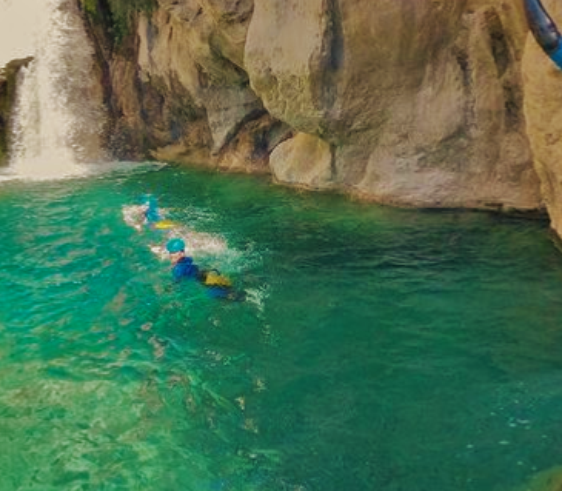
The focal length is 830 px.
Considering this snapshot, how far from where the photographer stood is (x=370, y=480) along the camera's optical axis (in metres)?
5.03

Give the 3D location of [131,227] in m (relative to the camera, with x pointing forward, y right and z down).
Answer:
(10.98, -1.97, -0.26)

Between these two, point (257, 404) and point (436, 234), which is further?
point (436, 234)

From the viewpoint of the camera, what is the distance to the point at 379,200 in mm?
11783

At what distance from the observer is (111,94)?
1729cm

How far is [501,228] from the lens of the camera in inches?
399

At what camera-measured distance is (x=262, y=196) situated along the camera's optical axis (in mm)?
12881

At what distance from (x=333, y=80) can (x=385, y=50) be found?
35.4 inches

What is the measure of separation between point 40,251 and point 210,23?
620 cm

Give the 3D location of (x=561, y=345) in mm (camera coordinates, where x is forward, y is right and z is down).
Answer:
(6867, 2278, 802)

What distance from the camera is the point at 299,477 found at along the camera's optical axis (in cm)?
510

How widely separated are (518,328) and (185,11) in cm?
969

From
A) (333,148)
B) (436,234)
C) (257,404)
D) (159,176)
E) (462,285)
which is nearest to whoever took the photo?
(257,404)

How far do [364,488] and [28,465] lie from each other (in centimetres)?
208

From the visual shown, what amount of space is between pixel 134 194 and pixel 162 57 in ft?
13.3

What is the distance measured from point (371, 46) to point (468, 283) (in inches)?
171

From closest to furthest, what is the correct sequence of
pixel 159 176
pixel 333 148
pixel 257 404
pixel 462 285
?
pixel 257 404 < pixel 462 285 < pixel 333 148 < pixel 159 176

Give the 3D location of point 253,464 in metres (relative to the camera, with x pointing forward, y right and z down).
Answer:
(5.27, -0.17, 1.34)

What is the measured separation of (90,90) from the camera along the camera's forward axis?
16845 mm

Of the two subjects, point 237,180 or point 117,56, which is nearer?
point 237,180

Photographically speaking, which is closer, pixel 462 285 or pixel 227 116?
pixel 462 285

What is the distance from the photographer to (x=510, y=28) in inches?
393

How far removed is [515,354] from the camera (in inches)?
264
